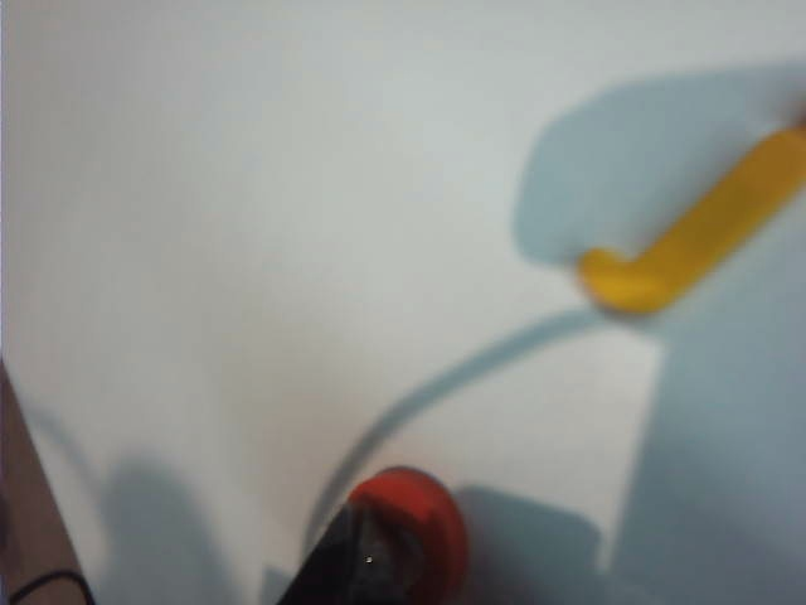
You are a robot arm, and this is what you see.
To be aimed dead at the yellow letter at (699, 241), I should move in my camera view up.
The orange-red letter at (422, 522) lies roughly 12 mm from the fingertips.
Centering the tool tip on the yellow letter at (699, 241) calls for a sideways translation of 45 mm right.
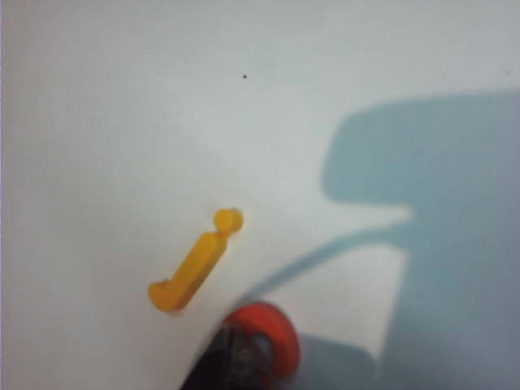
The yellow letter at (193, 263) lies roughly 26 mm from the fingertips.
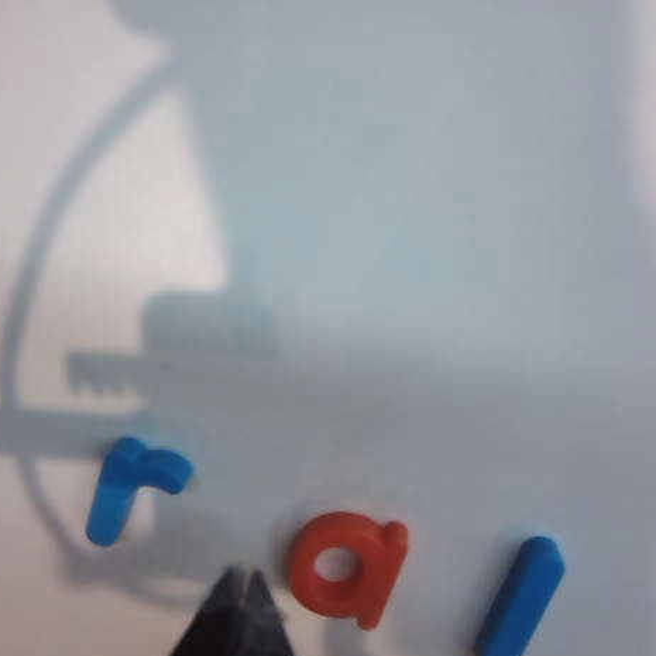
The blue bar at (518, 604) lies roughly 60 mm from the fingertips.
